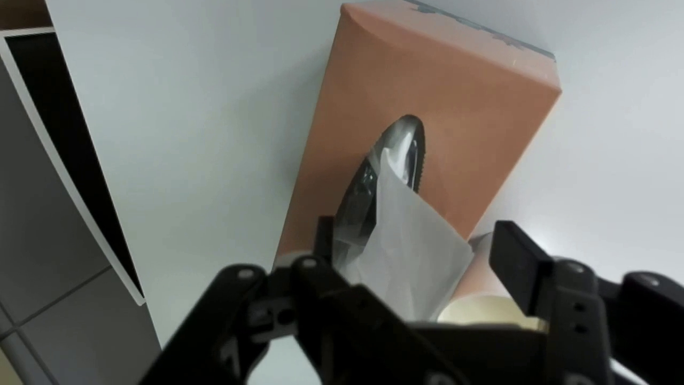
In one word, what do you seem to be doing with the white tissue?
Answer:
Pulling
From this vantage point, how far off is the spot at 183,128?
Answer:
0.455 m
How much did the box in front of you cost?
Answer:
I can't tell the price of the box from this photo.
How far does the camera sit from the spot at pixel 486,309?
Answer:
0.334 m
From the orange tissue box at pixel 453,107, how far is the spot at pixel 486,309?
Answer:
0.205 m
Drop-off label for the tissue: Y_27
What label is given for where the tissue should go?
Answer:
Y_27
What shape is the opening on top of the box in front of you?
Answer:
The opening is a long, narrow oval.
